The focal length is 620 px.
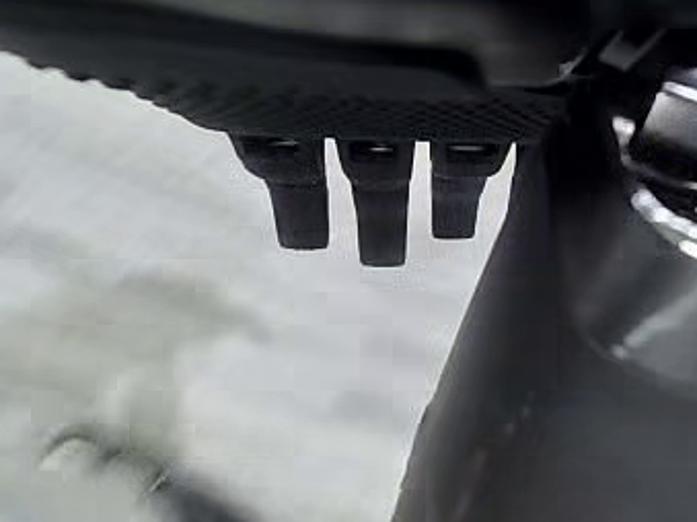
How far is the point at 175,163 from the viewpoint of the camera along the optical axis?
643 millimetres

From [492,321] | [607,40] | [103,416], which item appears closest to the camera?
[607,40]

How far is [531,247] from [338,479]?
1.997 feet

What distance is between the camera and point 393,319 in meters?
0.67

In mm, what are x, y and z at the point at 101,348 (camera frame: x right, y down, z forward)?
(-216, 78, 610)

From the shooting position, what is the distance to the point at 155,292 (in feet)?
2.05

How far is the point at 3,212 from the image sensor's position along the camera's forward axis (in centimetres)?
61.2

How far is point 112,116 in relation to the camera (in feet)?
2.09

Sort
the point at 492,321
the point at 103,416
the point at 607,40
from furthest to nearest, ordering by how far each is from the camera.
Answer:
the point at 103,416
the point at 492,321
the point at 607,40

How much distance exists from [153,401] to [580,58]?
1.973 feet

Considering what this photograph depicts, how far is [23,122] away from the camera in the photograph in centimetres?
62.4

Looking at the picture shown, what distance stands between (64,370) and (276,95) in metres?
0.59

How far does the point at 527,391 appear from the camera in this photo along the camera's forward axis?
0.228ft

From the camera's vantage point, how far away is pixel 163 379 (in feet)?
2.01

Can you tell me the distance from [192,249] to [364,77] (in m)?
0.59

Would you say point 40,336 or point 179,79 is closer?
point 179,79

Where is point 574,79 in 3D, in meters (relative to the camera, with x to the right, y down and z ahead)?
(0.024, -0.020, 0.064)

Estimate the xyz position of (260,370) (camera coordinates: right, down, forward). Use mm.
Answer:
(-82, 107, 633)

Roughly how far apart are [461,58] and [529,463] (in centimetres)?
4.7

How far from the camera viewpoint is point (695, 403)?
0.06 metres

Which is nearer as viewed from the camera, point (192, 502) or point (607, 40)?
point (607, 40)

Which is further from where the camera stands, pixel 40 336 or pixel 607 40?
pixel 40 336
